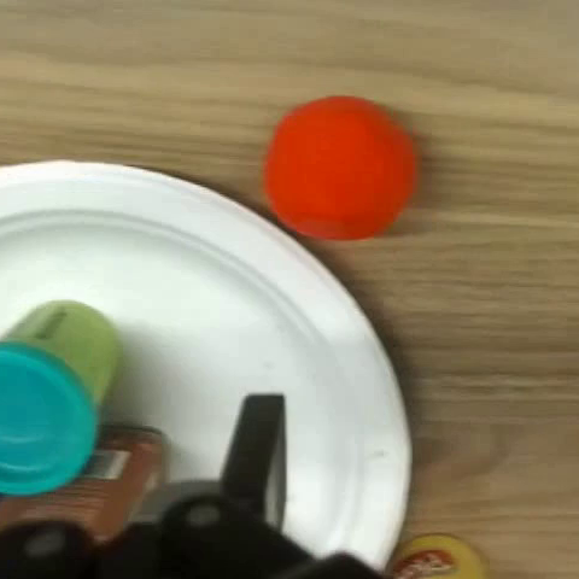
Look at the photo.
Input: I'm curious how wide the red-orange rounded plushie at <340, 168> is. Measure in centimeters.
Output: It measures about 4.4 cm.
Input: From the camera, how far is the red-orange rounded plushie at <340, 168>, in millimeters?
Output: The camera is 246 mm from the red-orange rounded plushie at <340, 168>.
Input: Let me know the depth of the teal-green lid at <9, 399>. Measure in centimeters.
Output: Maybe 26.7 cm.
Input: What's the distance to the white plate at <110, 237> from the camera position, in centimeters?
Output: Approximately 29.9 cm.
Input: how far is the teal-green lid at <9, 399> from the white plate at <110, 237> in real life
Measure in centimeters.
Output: Roughly 6.4 cm in a straight line.
